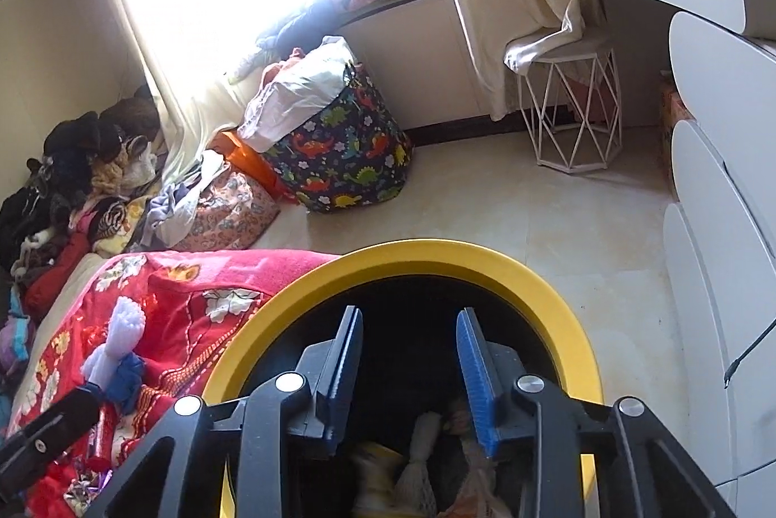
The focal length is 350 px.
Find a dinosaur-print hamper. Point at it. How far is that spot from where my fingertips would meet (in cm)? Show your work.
Where the fingertips would meet: pixel (412, 327), depth ≈ 12.9 cm
Dinosaur-print hamper: pixel (350, 156), depth ≈ 117.6 cm
Forward = object depth − fingertip depth = 117.6 − 12.9 = 104.7 cm
Right of the fingertips ≈ -20.4 cm
Down from the fingertips ≈ -30.2 cm
Distance = √(forward² + right² + down²) = √(104.7² + (-20.4)² + (-30.2)²) = 110.9 cm
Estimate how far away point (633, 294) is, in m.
0.672
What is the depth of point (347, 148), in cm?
115.7
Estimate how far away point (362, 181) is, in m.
1.248
